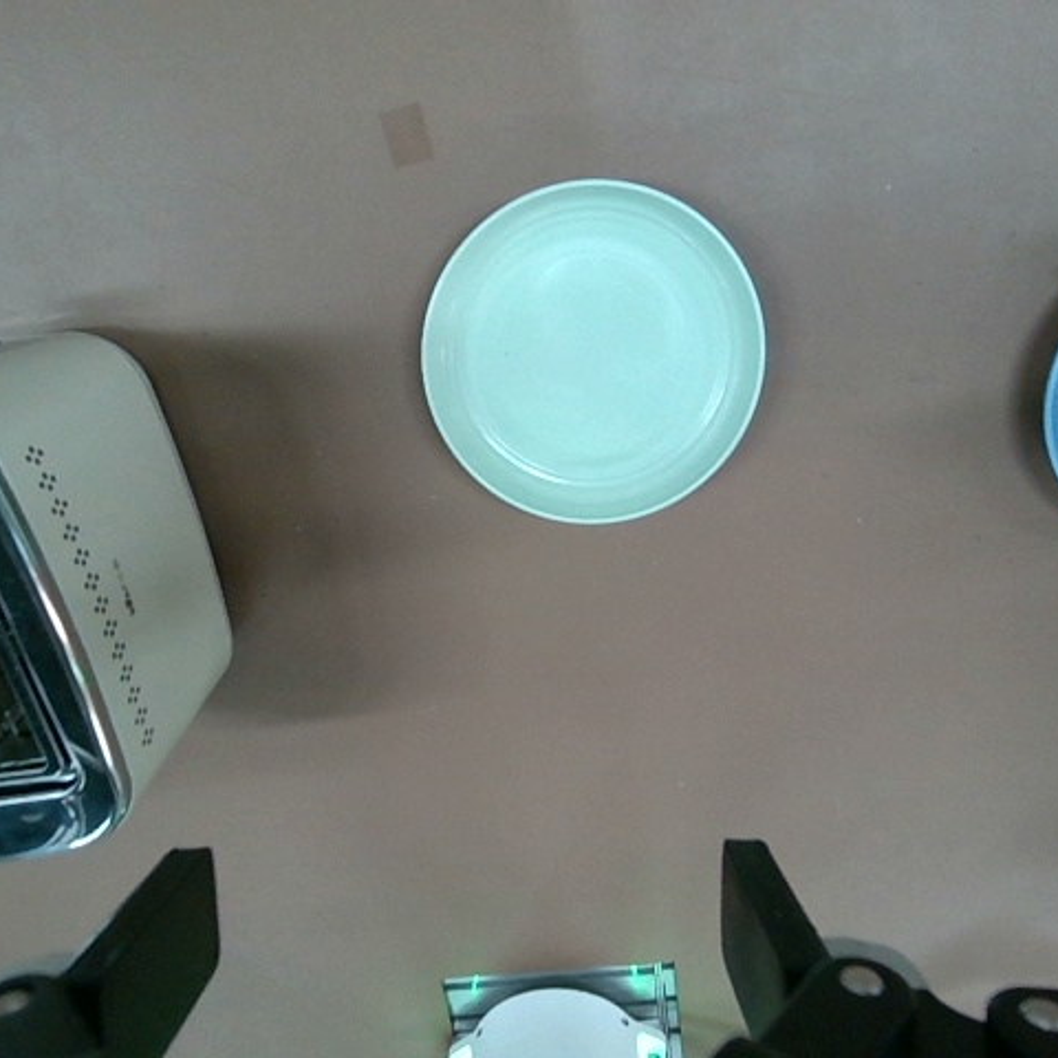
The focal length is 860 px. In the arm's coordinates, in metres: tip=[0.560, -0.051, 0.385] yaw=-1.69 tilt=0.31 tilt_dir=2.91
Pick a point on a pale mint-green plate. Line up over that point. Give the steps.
Pale mint-green plate: at (598, 351)
Going straight down, the gripper lands at: (532, 394)
Gap right in the picture ≈ 0.040 m
Gap up in the picture ≈ 0.025 m
Picture right, in the arm's axes = (cos(yaw), sin(yaw)) = (cos(-1.69), sin(-1.69)) = (-0.119, -0.993)
Picture up, in the arm's axes = (-sin(yaw), cos(yaw)) = (0.993, -0.119)
Move = gap right · picture right + gap up · picture up = 0.040 · (-0.119, -0.993) + 0.025 · (0.993, -0.119) = (0.020, -0.043) m
New position = tip + move = (0.560, -0.051) + (0.020, -0.043) = (0.580, -0.094) m
Distance to move = √(0.020² + (-0.043)²) = 0.047 m
Lined up already (within 0.02 m)? 0.047 ≥ 0.02, so no
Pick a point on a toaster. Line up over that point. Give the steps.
Toaster: at (9, 516)
Going straight down, the gripper lands at: (532, 394)
Gap right in the picture ≈ -0.226 m
Gap up in the picture ≈ -0.011 m
Picture right, in the arm's axes = (cos(yaw), sin(yaw)) = (cos(-1.69), sin(-1.69)) = (-0.119, -0.993)
Picture up, in the arm's axes = (-sin(yaw), cos(yaw)) = (0.993, -0.119)
Move = gap right · picture right + gap up · picture up = -0.226 · (-0.119, -0.993) + (-0.011) · (0.993, -0.119) = (0.016, 0.226) m
New position = tip + move = (0.560, -0.051) + (0.016, 0.226) = (0.576, 0.175) m
Distance to move = √(0.016² + 0.226²) = 0.227 m
Lined up already (within 0.02 m)? 0.227 ≥ 0.02, so no
